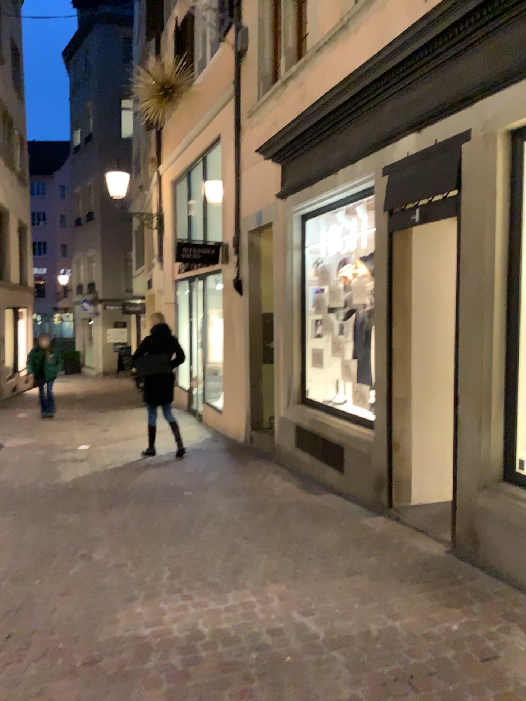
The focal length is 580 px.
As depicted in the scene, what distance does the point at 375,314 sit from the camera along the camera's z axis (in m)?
4.29

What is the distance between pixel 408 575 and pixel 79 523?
2.45 metres

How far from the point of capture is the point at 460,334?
11.3 ft

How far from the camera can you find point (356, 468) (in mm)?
4797

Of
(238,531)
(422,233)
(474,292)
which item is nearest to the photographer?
(474,292)

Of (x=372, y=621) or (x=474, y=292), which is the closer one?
(x=372, y=621)

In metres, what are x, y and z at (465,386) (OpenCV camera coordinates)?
(1.20, 0.25, 3.42)

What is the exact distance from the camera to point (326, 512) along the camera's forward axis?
4.45 m

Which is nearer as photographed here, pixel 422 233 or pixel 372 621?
pixel 372 621

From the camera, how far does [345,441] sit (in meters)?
4.96

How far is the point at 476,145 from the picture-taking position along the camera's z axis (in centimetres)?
331

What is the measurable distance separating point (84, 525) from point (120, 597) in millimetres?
1318

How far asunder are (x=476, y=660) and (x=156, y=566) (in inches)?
74.1

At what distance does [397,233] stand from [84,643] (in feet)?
10.5

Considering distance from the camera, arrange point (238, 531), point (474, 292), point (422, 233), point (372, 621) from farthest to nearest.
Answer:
point (422, 233) → point (238, 531) → point (474, 292) → point (372, 621)

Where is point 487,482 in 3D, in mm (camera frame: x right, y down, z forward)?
(1298, 800, 3350)

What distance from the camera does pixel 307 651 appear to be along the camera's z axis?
2.49m

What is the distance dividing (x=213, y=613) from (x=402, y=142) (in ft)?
10.4

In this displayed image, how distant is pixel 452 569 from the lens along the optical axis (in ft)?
10.8

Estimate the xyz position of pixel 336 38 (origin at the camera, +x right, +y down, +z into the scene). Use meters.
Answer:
(0.61, -2.47, 4.72)

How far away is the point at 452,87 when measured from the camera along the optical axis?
3484 millimetres

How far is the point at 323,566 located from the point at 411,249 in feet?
7.66
